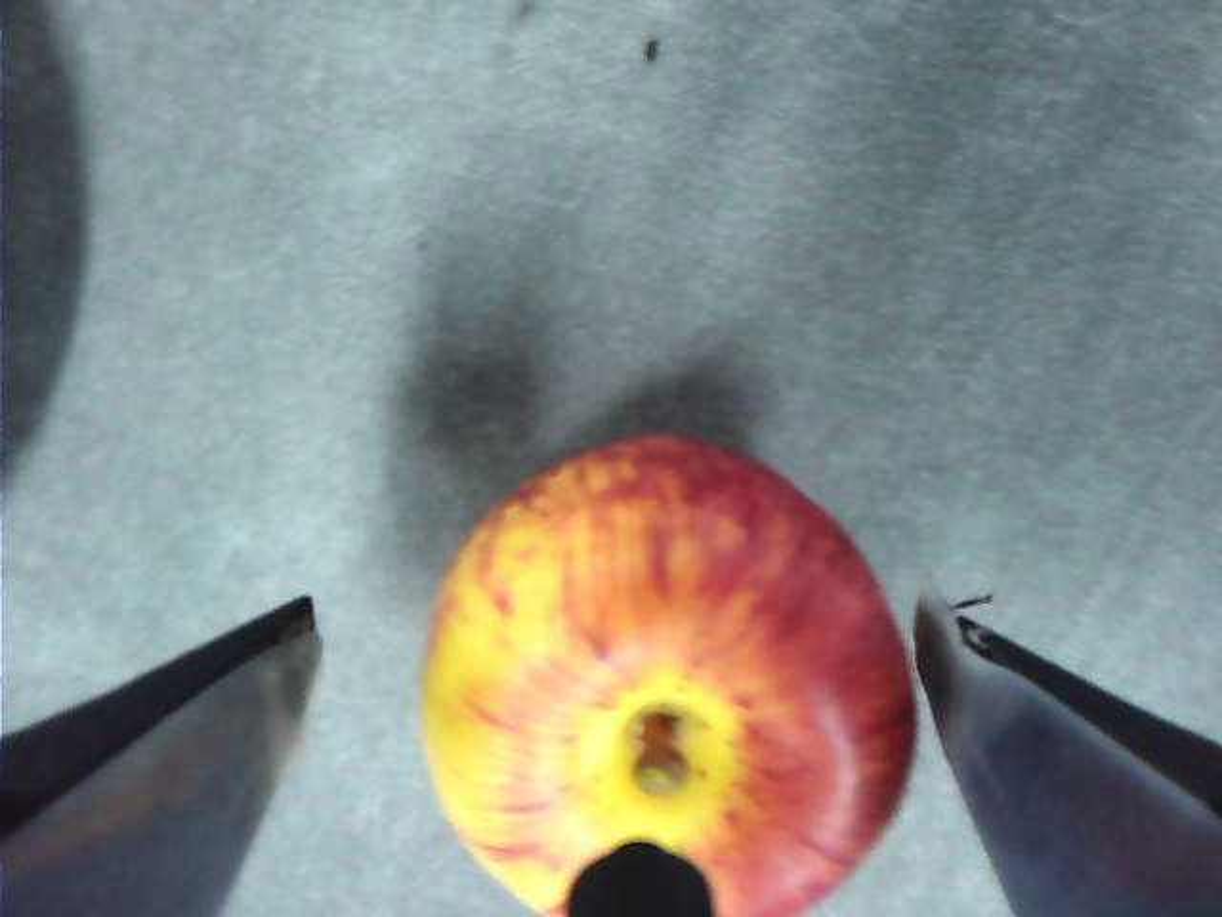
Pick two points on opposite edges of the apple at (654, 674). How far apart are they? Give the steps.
Real span ≈ 6.5 cm
Opposite edges: (424, 672), (909, 677)
Apparent span = √((909 - 424)² + (677 - 672)²) = 485 px
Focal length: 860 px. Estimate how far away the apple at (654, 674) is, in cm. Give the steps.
Distance = focal length × real span / apparent span = 860 × 6.5 / 485 = 11.5 cm
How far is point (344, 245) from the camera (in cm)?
16.4
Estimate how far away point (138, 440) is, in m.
0.166
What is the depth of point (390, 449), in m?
0.168
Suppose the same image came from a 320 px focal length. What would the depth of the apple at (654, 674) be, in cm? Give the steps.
Distance = focal length × real span / apparent span = 320 × 6.5 / 485 = 4.3 cm
